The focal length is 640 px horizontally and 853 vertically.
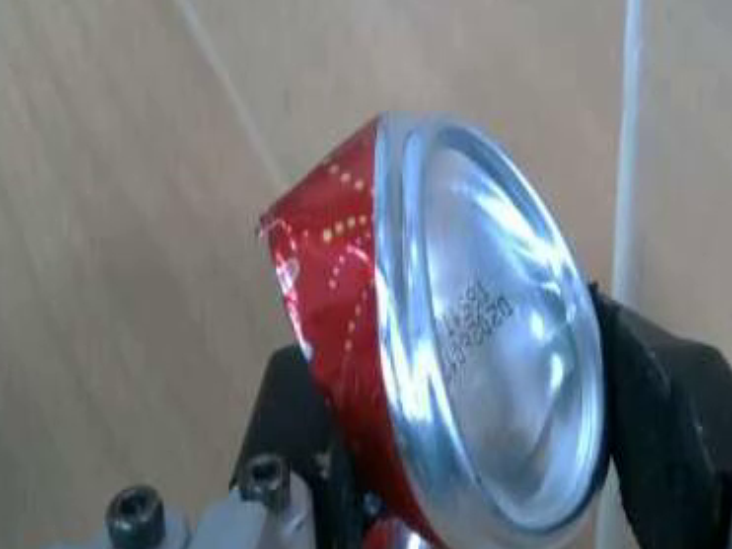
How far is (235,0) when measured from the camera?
0.729 feet

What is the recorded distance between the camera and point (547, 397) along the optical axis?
0.116 metres

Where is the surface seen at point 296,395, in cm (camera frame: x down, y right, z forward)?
(1.5, -1.1, 10.8)

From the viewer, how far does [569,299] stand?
0.122 meters

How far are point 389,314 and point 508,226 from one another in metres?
0.033

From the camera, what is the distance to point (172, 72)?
21.7 centimetres

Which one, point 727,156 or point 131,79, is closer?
point 727,156

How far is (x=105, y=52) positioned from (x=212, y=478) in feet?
0.402

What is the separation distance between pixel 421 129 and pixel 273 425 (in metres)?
0.049

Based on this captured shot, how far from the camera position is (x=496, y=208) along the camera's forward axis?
0.124 meters

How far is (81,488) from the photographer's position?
0.174m

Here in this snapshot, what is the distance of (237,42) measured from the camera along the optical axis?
8.51 inches

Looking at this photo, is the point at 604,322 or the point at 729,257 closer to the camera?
the point at 604,322

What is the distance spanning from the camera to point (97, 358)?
18.7 cm

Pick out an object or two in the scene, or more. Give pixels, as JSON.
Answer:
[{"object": "crushed red can", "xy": [448, 360]}]

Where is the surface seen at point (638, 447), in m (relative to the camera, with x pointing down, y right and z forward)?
(0.023, 0.048, 0.107)

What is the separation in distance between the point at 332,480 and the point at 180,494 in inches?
3.38

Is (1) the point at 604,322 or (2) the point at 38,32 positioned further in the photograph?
(2) the point at 38,32
